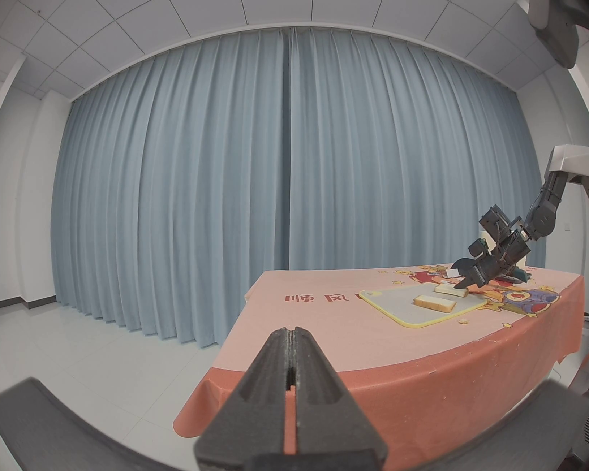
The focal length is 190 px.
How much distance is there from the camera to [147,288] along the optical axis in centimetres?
123.9

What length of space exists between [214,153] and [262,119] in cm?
42.8

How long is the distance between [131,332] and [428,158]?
2930mm

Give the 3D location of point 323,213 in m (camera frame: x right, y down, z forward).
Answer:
(0.191, -0.144, 1.210)

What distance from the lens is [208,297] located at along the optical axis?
1.280 m

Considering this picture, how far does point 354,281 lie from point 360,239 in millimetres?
723

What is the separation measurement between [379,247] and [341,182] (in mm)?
514

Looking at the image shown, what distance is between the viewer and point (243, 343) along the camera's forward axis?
236 millimetres

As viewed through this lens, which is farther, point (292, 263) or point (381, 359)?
point (292, 263)

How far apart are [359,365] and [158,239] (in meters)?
1.525

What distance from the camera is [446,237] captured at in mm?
1225

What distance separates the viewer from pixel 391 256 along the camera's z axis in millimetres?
1230

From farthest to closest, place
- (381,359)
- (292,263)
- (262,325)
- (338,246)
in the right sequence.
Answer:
(338,246)
(292,263)
(262,325)
(381,359)

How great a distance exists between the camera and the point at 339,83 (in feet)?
4.002

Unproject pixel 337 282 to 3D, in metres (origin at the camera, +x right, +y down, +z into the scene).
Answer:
(0.130, 0.142, 0.552)

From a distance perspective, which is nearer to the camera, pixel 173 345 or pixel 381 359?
pixel 381 359

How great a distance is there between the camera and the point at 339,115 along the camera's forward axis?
4.042 feet

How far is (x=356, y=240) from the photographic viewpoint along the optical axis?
122.5 centimetres

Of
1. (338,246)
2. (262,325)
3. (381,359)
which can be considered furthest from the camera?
(338,246)

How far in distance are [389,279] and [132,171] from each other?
1911mm

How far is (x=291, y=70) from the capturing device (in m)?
1.181

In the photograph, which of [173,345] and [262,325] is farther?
[173,345]

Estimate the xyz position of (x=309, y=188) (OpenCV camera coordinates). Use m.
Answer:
(0.102, -0.314, 1.243)
